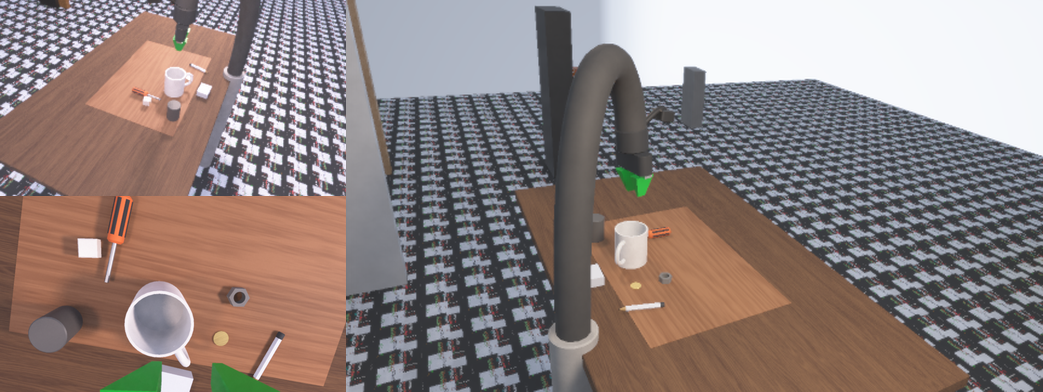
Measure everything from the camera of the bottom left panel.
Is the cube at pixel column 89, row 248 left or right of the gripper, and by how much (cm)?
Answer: Left 11.6 centimetres.
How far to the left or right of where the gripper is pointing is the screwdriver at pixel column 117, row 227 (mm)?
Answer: Left 80 millimetres.
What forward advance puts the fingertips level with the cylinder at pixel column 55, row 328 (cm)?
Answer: 11.2 centimetres.
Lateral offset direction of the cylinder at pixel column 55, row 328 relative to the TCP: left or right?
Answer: Left.
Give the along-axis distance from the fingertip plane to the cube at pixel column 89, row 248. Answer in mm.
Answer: 154 millimetres.
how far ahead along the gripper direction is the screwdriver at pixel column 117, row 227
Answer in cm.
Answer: 16.0 centimetres.
